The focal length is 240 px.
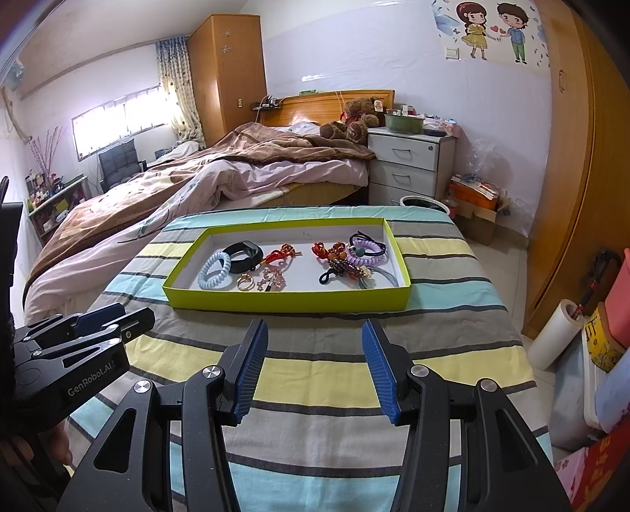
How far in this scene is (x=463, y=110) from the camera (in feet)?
3.41

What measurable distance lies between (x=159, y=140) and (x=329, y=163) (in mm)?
2372

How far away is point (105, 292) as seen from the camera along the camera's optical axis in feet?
0.96

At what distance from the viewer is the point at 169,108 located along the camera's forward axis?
2.02 meters

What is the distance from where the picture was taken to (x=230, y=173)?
30.75 inches

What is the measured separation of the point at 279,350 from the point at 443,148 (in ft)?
3.97

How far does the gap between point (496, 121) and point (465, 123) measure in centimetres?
21.1

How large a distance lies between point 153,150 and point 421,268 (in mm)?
3016

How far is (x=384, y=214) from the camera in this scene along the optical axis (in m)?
0.41

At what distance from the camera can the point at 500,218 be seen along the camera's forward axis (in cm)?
115.9

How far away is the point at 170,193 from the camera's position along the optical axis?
84.6cm

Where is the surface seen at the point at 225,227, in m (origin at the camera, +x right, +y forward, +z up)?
(-0.138, 0.365, 0.058)

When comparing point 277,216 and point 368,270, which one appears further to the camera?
point 277,216

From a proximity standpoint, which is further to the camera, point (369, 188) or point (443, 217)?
point (369, 188)

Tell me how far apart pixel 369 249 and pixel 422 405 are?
0.927ft

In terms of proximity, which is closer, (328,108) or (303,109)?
(328,108)

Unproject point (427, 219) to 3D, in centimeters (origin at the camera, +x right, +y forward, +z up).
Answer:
(20.3, 39.3, 8.1)

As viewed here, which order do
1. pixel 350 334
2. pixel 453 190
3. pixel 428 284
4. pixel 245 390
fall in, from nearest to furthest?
pixel 245 390 < pixel 350 334 < pixel 428 284 < pixel 453 190

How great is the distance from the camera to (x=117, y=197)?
3.538 ft

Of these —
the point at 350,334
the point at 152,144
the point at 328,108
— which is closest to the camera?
the point at 350,334

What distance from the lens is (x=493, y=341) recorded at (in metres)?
0.18

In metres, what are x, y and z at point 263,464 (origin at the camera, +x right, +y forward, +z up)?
(-0.035, 0.127, -0.143)

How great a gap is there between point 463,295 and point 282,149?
3.422 feet
